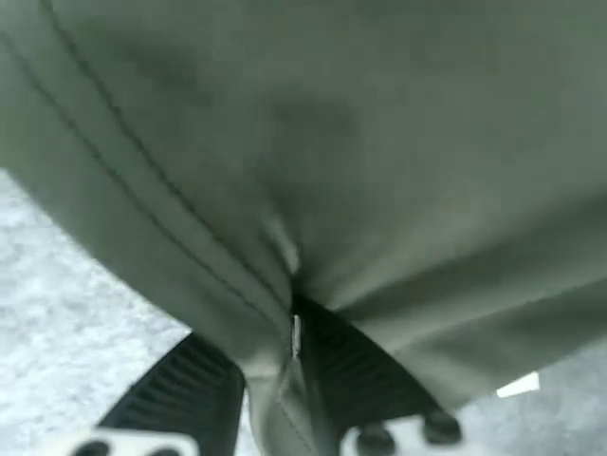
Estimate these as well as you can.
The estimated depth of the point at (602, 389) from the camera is 0.164 m.
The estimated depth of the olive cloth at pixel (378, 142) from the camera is 0.105 m.
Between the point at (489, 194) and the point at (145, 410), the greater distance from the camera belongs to the point at (489, 194).
